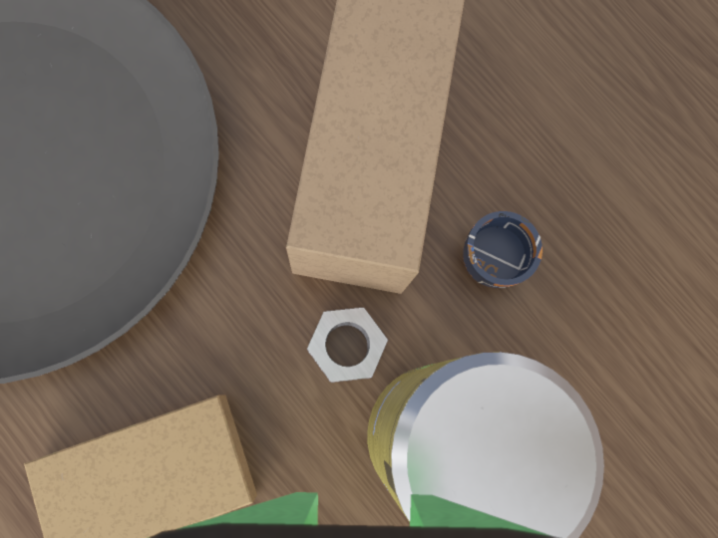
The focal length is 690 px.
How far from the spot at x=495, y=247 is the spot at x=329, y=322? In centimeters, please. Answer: 9.1 centimetres.
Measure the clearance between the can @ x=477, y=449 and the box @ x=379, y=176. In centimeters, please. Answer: 3.7 centimetres.
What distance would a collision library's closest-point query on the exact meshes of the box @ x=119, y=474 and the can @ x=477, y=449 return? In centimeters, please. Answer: 5.5 centimetres.
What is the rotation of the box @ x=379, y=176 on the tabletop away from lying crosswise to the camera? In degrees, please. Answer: 80 degrees.
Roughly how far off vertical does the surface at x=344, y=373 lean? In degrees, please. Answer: 90 degrees.
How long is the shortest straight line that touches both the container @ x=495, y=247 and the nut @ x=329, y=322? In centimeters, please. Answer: 5.2 centimetres.
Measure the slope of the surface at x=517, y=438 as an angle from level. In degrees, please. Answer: 0 degrees.
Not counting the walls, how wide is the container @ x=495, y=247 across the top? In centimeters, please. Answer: 3.0 centimetres.
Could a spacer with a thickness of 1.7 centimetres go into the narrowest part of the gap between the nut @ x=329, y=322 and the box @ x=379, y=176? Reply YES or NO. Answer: NO.
